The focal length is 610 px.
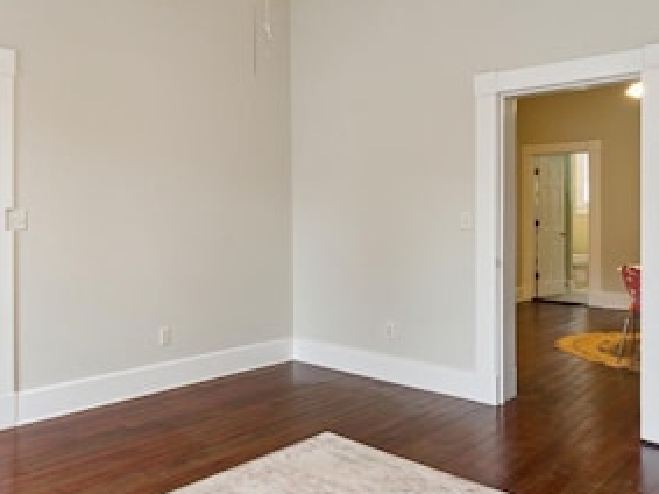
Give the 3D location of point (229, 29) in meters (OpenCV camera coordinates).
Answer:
(-0.86, -1.81, 4.90)

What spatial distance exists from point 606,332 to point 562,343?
855 millimetres

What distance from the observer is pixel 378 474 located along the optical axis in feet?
10.7

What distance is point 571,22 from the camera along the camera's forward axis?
417 cm

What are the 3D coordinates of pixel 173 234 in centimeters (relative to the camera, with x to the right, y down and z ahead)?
(-122, -10, 455)

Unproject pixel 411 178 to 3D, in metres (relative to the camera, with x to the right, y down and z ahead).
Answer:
(0.57, -0.54, 4.88)

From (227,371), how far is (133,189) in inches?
66.8

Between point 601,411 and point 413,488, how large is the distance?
1.93 meters

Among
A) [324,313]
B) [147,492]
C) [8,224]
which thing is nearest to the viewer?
[147,492]

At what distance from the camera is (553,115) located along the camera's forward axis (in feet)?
29.9

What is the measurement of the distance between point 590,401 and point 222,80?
141 inches

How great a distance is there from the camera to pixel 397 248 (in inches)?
196

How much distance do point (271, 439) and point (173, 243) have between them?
168 cm

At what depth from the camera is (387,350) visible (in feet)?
16.6

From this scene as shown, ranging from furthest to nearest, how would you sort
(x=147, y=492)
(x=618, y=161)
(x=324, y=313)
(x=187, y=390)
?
1. (x=618, y=161)
2. (x=324, y=313)
3. (x=187, y=390)
4. (x=147, y=492)

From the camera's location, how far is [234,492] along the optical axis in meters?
2.92

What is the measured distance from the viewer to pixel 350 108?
16.9ft

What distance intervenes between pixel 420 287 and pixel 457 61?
1.69 metres

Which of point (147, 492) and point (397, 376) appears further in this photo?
point (397, 376)

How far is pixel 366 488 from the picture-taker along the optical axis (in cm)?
310

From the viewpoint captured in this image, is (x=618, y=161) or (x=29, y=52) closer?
(x=29, y=52)

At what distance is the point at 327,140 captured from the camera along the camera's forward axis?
5.32 metres
